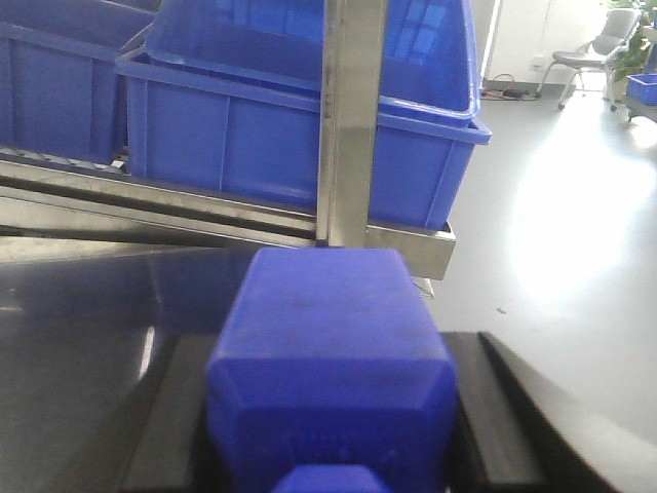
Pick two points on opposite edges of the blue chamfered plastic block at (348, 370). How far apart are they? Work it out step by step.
Real size ~ 3.9 cm
Endpoints: (207, 370), (455, 370)
Size in pixels = 455 - 207 = 248 px
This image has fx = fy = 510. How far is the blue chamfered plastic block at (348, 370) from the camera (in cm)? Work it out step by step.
Depth = focal length * real size / size in pixels = 510 * 3.9 / 248 = 8.0 cm
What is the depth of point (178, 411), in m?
0.08
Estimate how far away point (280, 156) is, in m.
0.67
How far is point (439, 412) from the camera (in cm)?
8.1
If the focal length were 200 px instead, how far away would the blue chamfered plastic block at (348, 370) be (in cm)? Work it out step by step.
Depth = focal length * real size / size in pixels = 200 * 3.9 / 248 = 3.1 cm
